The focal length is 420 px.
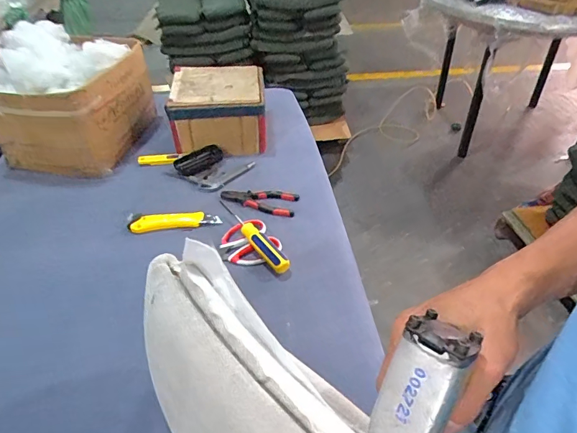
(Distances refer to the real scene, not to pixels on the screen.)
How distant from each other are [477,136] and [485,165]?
211 millimetres

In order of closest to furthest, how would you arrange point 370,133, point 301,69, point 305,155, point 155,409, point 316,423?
point 316,423, point 155,409, point 305,155, point 301,69, point 370,133

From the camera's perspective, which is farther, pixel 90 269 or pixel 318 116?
pixel 318 116

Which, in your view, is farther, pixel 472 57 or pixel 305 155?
pixel 472 57

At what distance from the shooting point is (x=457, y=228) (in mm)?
1858

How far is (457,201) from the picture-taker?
200.3 centimetres

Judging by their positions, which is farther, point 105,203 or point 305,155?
point 305,155

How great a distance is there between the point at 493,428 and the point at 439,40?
2.394 m

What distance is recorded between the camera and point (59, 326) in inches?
24.14

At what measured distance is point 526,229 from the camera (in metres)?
1.728

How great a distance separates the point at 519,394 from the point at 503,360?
39 mm

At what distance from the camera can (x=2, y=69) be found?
895 mm

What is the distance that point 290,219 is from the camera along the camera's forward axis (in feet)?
2.657

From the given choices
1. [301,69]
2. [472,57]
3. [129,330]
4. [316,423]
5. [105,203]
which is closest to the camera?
[316,423]

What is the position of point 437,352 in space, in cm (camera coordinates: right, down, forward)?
(8.9, 8.1, 25.0)

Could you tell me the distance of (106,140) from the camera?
0.901 metres

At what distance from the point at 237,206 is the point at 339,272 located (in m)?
0.253

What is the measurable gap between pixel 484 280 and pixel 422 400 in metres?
0.113

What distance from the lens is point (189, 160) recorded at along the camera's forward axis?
937 millimetres

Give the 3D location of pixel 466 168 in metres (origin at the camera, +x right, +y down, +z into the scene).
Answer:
(0.945, -0.252, 2.218)

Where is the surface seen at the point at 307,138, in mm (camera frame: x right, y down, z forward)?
(48, -198, 1059)

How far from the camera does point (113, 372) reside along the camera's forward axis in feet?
1.835

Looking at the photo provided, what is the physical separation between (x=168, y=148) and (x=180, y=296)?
719mm
